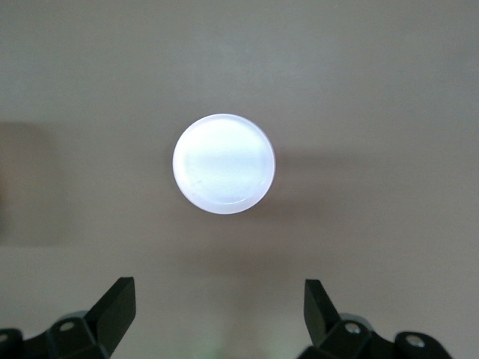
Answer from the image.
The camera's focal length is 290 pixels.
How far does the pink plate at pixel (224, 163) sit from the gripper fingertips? 38.7 cm.
